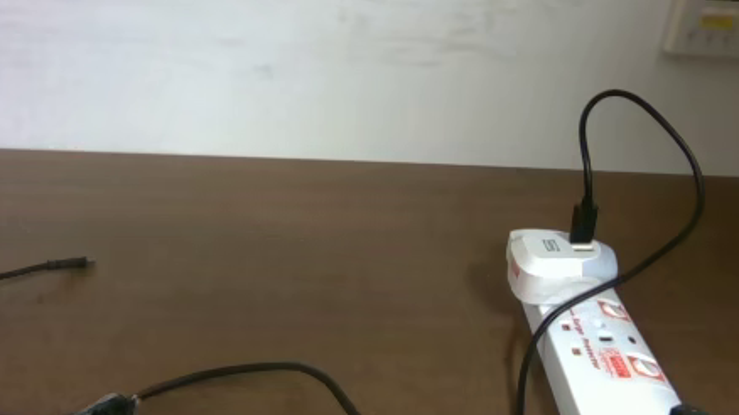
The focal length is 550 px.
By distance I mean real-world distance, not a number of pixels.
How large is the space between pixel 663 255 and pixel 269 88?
419 mm

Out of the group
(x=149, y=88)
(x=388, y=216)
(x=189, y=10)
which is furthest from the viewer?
(x=149, y=88)

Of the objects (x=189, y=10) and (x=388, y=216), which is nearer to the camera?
(x=388, y=216)

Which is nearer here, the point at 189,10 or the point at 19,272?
the point at 19,272

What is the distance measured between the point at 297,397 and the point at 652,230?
0.379 m

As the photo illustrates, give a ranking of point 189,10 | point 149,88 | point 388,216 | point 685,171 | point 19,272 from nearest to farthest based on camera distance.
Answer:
1. point 19,272
2. point 388,216
3. point 189,10
4. point 149,88
5. point 685,171

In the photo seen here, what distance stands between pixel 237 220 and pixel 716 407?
0.392 m

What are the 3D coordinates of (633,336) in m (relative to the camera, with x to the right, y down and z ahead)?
(0.169, 0.082, 0.336)

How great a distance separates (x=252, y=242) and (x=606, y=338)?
28.6cm

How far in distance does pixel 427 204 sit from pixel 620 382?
0.274m

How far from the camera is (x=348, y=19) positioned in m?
0.554

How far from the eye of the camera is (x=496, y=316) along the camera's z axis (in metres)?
0.387

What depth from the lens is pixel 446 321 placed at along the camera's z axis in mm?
381

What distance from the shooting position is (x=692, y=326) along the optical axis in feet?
1.261

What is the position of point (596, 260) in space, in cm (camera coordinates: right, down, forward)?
(15.1, 3.5, 35.3)

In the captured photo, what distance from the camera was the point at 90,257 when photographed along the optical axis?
0.438 meters

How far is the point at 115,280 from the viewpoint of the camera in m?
0.412

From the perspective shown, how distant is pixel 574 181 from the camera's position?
1.967 feet

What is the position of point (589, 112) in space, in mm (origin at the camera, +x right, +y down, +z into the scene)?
(243, -105, 593)

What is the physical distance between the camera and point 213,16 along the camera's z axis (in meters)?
0.554

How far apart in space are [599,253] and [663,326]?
8.7 cm

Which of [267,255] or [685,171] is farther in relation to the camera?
[685,171]

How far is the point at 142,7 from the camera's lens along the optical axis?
1.805 feet
